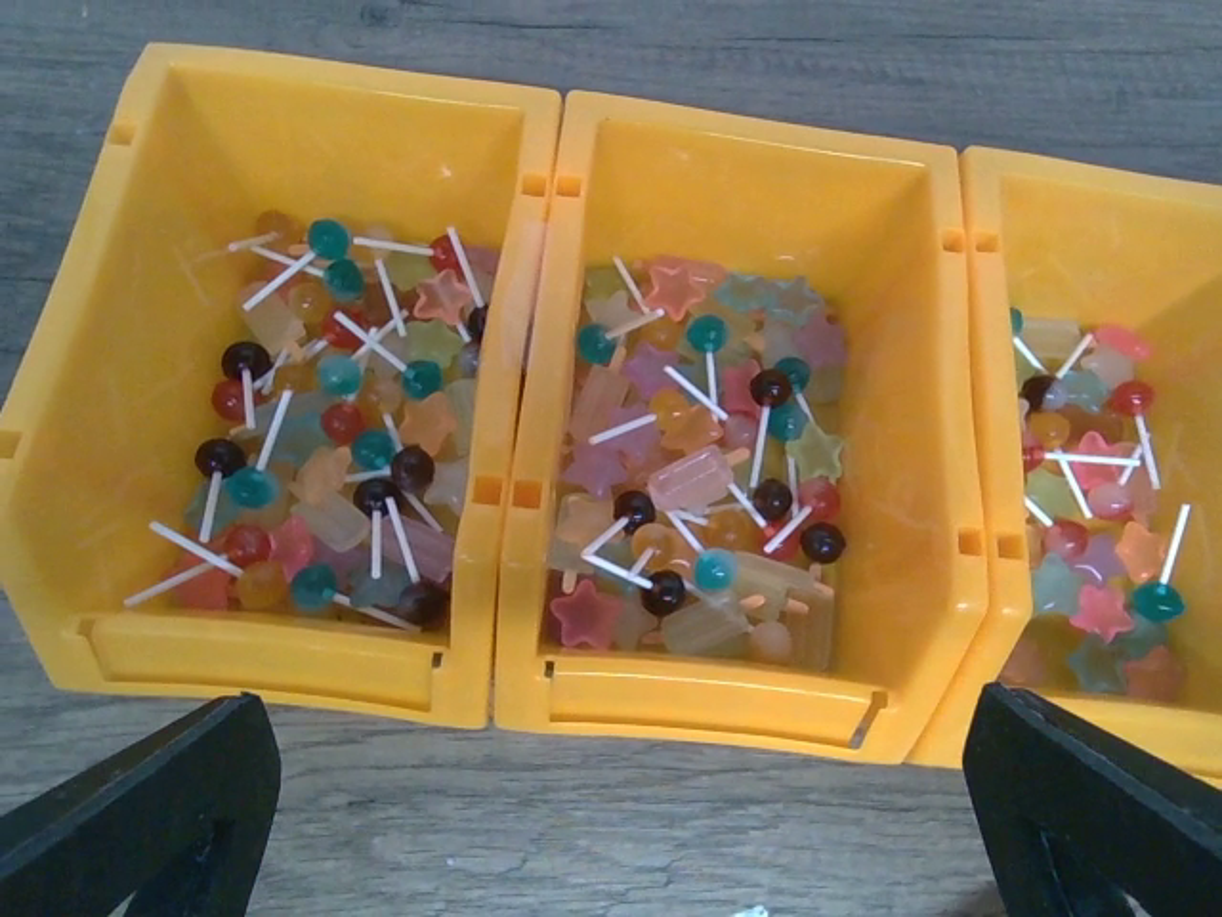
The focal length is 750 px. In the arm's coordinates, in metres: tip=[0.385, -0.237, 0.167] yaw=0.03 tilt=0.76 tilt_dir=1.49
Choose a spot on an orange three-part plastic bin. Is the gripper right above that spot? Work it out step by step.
Orange three-part plastic bin: at (919, 237)
Where the gripper would land: (580, 726)
Gap right in the image ≈ 0.098 m
Gap up in the image ≈ 0.137 m
Image right, in the arm's axes = (cos(yaw), sin(yaw)) = (cos(0.03), sin(0.03)) = (1.000, 0.030)
Image up, in the arm's axes = (-sin(yaw), cos(yaw)) = (-0.030, 1.000)
Move = gap right × image right + gap up × image up = 0.098 × (1.000, 0.030) + 0.137 × (-0.030, 1.000) = (0.094, 0.140) m
Goal = tip + move = (0.385, -0.237) + (0.094, 0.140) = (0.479, -0.097) m
Length of the move = √(0.094² + 0.140²) = 0.169 m
Lined up (within 0.02 m)? 0.169 ≥ 0.02, so no
